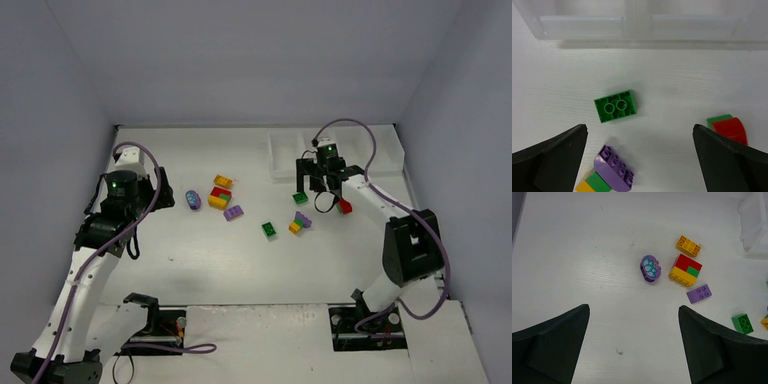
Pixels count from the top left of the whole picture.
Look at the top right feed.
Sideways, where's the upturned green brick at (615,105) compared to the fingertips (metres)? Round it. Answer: 0.03 m to the left to line up with the upturned green brick at (615,105).
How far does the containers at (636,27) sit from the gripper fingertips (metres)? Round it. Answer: About 0.11 m straight-line.
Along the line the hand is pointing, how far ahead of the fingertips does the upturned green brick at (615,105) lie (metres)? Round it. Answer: Approx. 0.06 m.
